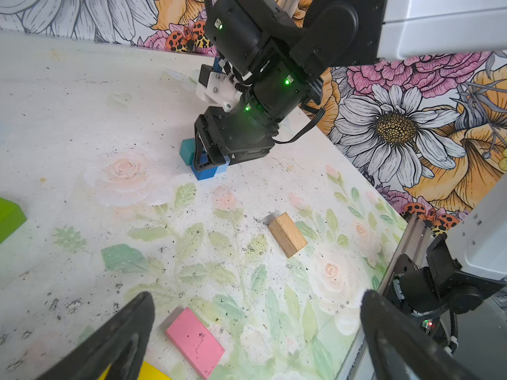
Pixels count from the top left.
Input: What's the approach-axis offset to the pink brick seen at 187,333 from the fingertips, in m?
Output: 0.073 m
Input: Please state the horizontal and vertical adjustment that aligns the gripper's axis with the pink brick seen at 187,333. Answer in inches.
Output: 2.9 in left / 5.7 in down
